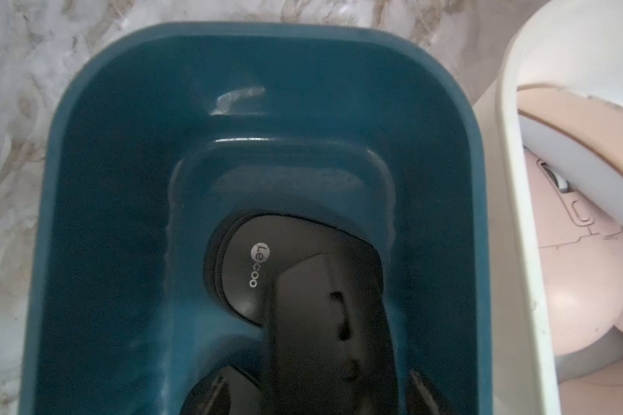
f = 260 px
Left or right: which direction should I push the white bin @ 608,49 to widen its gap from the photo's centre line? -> right
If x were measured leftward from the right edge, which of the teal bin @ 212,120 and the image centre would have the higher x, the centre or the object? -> the object
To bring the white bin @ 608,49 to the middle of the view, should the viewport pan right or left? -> right
